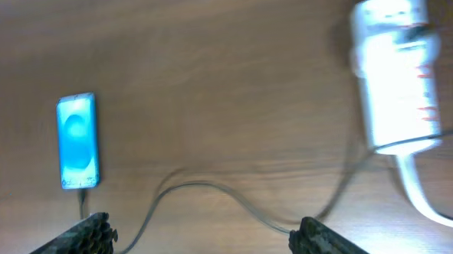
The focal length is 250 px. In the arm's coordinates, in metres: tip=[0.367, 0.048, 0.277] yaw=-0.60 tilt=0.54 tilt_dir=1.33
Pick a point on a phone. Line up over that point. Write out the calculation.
Phone: at (75, 106)
Going straight down, the gripper lands at: (245, 172)
Error right in the picture: about -0.294 m
Error up in the picture: about 0.110 m
Picture right, in the arm's axes = (cos(yaw), sin(yaw)) = (cos(-0.60), sin(-0.60)) = (0.825, -0.565)
Picture up, in the arm's axes = (-sin(yaw), cos(yaw)) = (0.565, 0.825)
Move = error right * picture right + error up * picture up = -0.294 * (0.825, -0.565) + 0.110 * (0.565, 0.825) = (-0.180, 0.257) m
New position = tip + move = (0.367, 0.048) + (-0.180, 0.257) = (0.187, 0.305) m
Distance to move = sqrt((-0.180)^2 + 0.257^2) = 0.314 m
Already lined up (within 0.02 m)? 0.314 >= 0.02, so no
